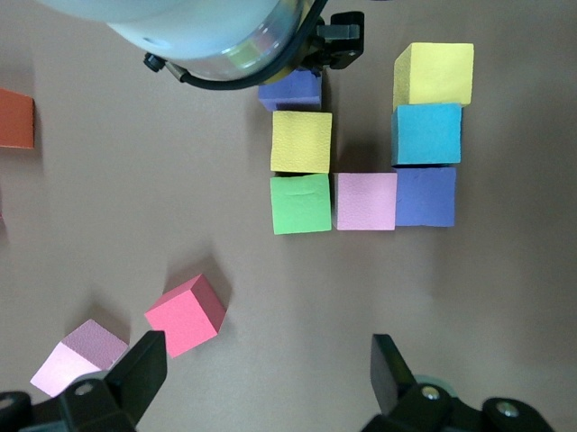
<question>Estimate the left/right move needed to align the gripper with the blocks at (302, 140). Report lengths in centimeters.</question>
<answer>2.1cm right</answer>
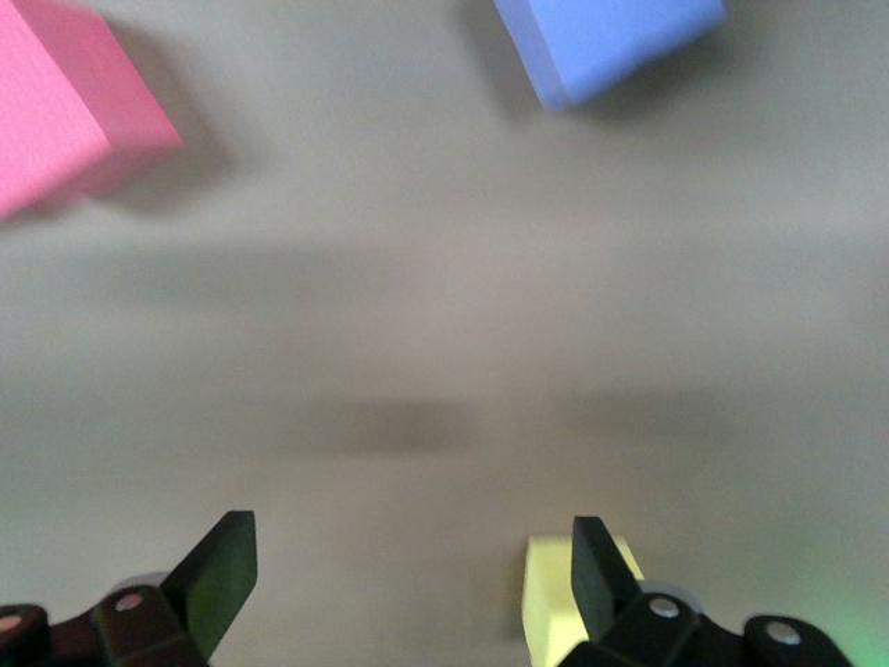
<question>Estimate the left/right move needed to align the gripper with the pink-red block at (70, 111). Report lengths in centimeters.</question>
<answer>12.7cm left</answer>
